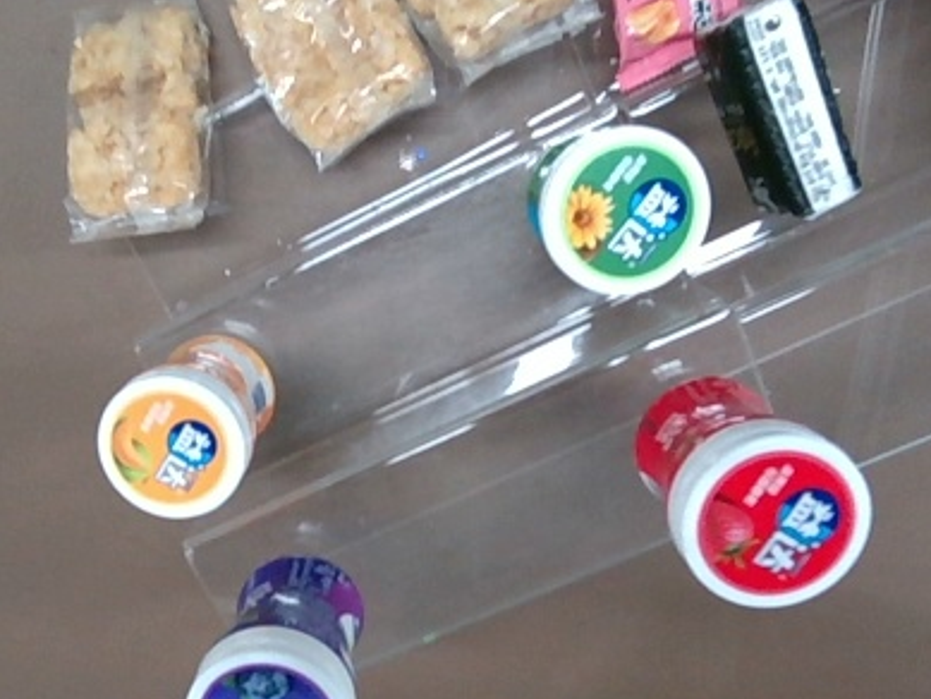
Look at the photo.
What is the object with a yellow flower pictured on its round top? A container of gum
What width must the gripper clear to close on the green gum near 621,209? 0.056 m.
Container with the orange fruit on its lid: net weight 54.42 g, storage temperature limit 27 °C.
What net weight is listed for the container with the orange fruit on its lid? Its listed net weight is 54.42 g.
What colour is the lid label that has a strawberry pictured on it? The label with the strawberry is red.
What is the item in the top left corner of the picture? A clear-wrapped, golden crispy snack
